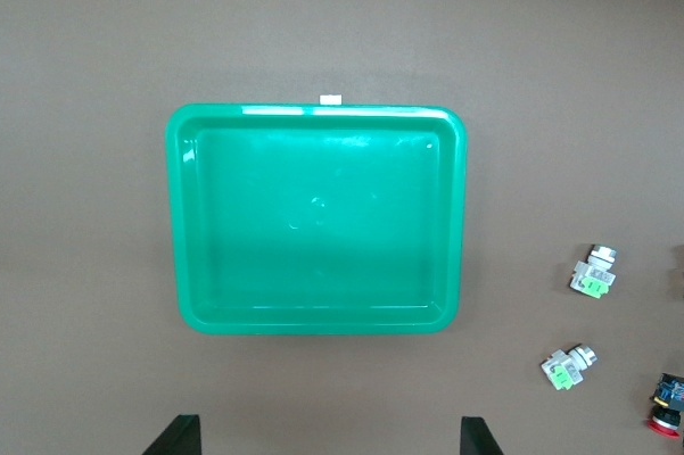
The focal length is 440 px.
Work out how far left or right the green tray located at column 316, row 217 is from the claw. [cm] A rough figure will do. left by 4 cm
The green tray: how far in front of the fingers, along the direction the hand points? [cm] A rough figure will do. 38 cm
Tell me whether the hand should shift up or down, as the wrist camera sees it, to point at the green tray. up
